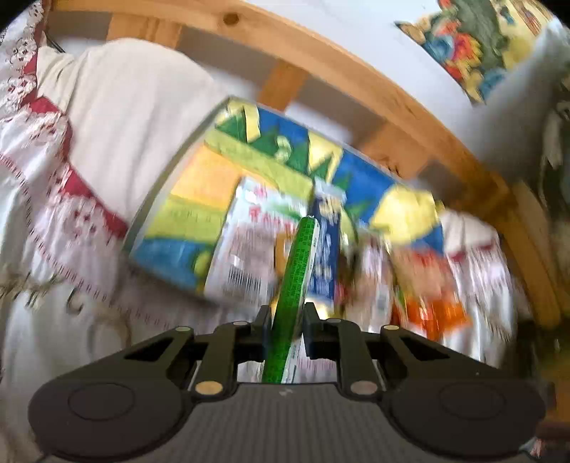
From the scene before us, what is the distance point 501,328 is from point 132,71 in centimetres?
62.1

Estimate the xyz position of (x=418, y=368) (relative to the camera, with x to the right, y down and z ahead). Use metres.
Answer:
(0.037, 0.035, 0.063)

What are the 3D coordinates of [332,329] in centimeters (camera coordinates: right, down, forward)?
(1.8, 3.3, 10.1)

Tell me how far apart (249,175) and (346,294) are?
6.68 inches

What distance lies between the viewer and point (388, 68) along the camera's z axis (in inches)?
13.33

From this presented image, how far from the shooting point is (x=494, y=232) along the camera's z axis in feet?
1.27

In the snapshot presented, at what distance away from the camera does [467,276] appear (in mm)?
339

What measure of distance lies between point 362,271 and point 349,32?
0.35m

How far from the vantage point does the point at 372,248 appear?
28.2 centimetres

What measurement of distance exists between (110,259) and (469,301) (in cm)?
45.1

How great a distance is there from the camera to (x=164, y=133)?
0.844ft

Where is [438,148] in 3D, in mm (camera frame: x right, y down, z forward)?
(260, -171, 380)

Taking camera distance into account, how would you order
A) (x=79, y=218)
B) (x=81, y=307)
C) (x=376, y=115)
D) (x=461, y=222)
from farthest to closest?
(x=461, y=222), (x=376, y=115), (x=79, y=218), (x=81, y=307)

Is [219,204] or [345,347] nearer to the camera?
[345,347]

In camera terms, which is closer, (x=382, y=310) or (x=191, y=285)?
(x=191, y=285)

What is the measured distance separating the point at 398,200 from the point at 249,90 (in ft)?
0.90

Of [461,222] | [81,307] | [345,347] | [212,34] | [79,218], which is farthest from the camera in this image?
[461,222]

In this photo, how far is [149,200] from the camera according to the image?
0.21m

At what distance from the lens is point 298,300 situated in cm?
14.6

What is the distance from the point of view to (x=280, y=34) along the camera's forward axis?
0.830 ft

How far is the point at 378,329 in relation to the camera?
225 millimetres

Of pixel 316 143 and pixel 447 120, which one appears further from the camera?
pixel 447 120

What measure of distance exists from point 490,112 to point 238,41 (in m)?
0.49
